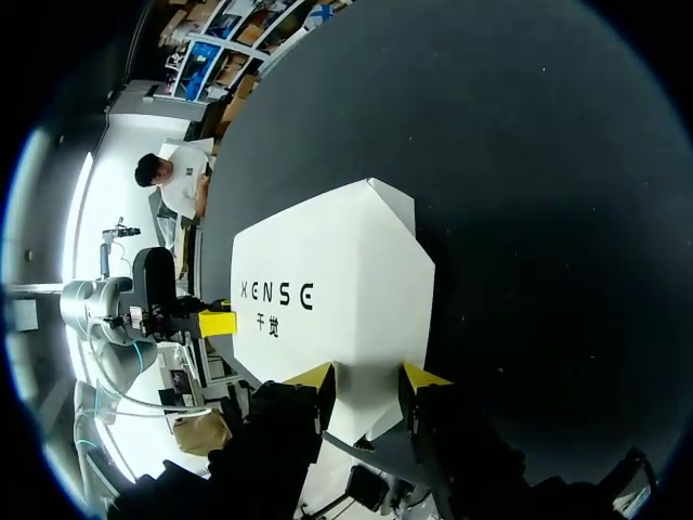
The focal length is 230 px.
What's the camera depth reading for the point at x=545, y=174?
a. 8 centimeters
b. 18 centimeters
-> a.
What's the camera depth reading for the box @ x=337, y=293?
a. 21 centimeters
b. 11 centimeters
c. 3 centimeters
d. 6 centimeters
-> b.
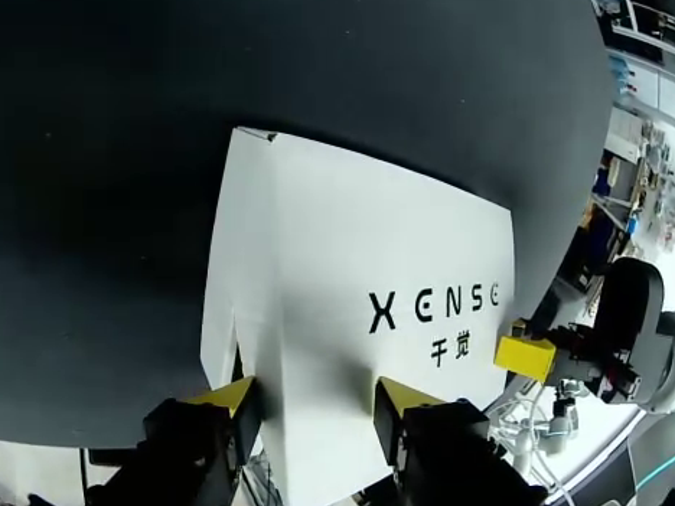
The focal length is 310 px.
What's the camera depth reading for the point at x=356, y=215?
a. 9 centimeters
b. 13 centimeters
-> b.
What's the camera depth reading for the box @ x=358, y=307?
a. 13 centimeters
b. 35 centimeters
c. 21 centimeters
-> a.
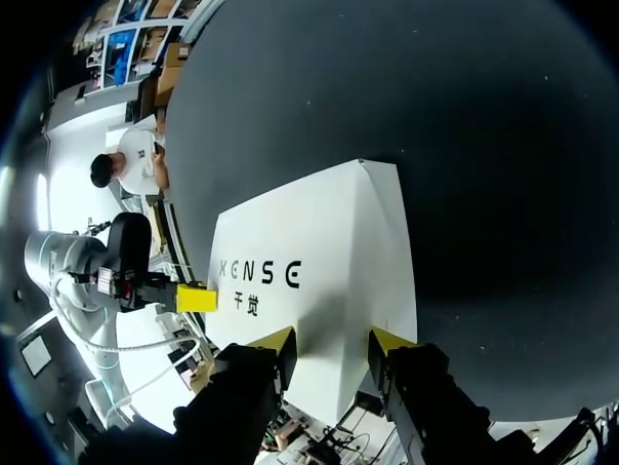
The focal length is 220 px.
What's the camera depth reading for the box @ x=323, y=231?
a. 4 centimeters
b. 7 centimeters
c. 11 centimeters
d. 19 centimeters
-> c.
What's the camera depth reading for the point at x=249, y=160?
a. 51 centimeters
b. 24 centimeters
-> b.
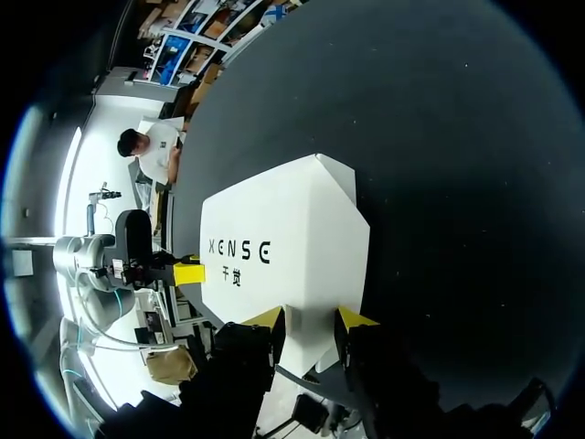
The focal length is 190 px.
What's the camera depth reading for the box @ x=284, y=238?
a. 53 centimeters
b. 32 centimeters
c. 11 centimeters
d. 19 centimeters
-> c.
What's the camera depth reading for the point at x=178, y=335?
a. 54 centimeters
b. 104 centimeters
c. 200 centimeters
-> c.
